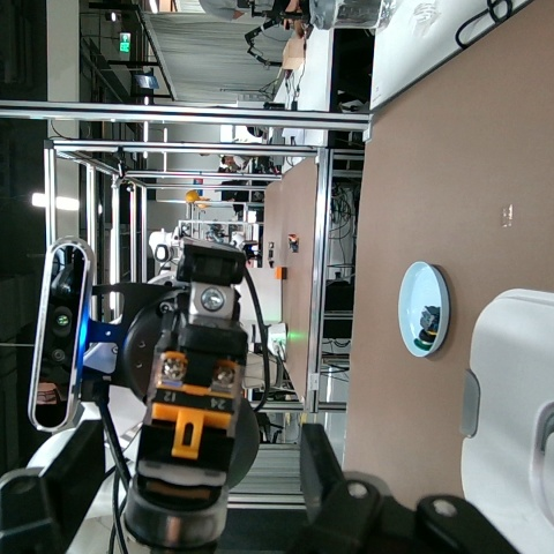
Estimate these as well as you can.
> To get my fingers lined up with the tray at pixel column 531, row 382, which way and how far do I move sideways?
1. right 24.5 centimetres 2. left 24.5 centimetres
1
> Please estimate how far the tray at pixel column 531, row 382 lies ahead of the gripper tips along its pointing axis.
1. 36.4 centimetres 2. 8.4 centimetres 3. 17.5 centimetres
3
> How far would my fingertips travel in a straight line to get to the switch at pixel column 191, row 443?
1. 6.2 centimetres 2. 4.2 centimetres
2
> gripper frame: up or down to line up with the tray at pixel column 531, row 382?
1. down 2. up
1
